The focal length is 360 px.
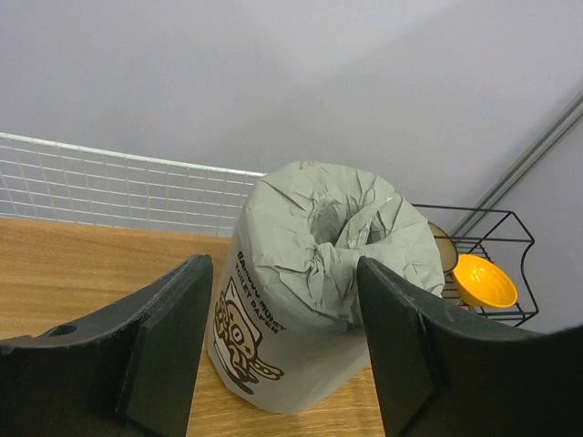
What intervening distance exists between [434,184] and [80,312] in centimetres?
75.2

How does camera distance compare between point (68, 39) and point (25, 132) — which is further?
point (25, 132)

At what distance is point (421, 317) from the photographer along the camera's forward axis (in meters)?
0.083

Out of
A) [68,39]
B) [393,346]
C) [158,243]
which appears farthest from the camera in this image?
[68,39]

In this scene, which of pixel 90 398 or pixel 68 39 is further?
pixel 68 39

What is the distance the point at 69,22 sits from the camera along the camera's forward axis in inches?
16.58

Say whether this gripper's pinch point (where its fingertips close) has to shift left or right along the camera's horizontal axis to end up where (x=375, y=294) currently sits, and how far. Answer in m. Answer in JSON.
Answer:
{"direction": "right", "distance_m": 0.031}

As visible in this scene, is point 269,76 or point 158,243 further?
point 269,76

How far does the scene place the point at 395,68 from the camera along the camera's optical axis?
0.562m

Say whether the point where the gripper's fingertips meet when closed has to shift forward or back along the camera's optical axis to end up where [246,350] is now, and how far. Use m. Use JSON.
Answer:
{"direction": "forward", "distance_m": 0.020}

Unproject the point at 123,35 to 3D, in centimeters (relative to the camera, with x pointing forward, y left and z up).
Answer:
(44.4, 21.2, 23.3)

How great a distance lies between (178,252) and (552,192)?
31.57 inches

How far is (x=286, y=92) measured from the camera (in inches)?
21.76

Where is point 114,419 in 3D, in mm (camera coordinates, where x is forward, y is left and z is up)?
(70, 35, -39)

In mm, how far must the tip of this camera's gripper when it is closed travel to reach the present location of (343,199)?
52

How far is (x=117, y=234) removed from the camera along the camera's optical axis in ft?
0.859

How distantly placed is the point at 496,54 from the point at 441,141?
0.576 feet

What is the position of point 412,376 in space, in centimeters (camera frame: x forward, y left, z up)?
(8.6, -2.9, -3.8)

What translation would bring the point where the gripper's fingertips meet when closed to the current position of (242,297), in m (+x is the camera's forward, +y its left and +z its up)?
(0.008, 0.018, -0.015)

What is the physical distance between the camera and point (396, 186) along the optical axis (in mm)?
780

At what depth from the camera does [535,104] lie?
0.686m

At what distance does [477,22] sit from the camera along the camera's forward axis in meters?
0.532

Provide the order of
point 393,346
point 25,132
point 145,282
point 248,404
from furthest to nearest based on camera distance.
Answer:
point 25,132
point 145,282
point 248,404
point 393,346

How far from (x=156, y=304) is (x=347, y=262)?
8.0 centimetres

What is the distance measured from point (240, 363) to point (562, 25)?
0.714m

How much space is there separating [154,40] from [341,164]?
1.251ft

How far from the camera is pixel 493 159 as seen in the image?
784 millimetres
